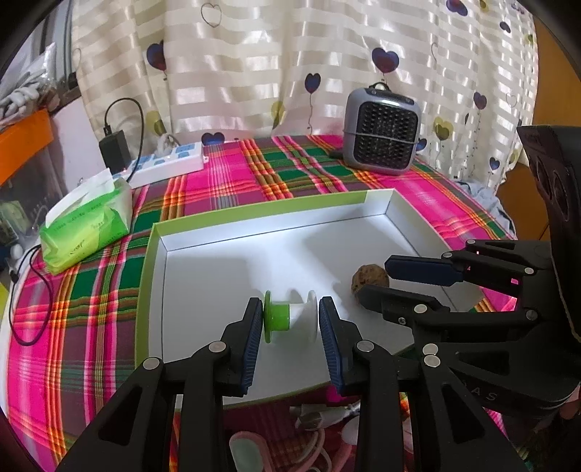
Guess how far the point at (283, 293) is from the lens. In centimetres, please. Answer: 16.6 cm.
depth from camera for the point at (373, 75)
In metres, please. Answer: 0.365 m.
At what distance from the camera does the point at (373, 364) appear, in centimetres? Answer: 6.6 cm.
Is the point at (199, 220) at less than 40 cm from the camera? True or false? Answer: True.
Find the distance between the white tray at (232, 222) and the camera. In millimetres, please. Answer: 189 mm.
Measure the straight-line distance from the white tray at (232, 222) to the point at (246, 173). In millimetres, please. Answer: 142 mm.
